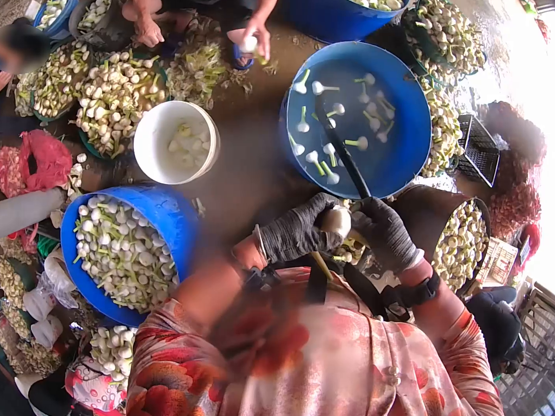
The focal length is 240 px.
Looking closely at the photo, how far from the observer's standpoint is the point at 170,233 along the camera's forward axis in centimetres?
80.3

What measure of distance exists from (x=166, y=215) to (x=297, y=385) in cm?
83.3

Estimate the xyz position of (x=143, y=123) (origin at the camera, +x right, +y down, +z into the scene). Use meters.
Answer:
(-0.480, -0.315, 0.743)

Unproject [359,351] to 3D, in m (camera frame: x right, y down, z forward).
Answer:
(0.088, 0.145, 0.205)

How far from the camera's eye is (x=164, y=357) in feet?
0.69

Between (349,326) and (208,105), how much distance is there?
1.17 m

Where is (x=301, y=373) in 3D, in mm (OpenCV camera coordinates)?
(26, 145, 175)

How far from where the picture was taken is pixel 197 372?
7.50 inches

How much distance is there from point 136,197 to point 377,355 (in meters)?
0.87

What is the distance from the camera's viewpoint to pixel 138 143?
2.447ft

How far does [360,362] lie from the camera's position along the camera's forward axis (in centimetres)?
19.3

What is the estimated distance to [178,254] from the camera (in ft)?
2.65

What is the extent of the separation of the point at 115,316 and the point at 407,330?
1.14m

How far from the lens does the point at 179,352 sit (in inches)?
8.76

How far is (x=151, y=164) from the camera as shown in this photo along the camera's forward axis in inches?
31.65

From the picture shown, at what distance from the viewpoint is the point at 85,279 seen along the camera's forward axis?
2.668ft

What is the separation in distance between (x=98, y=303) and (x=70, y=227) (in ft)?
1.22

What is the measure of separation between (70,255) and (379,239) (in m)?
1.17
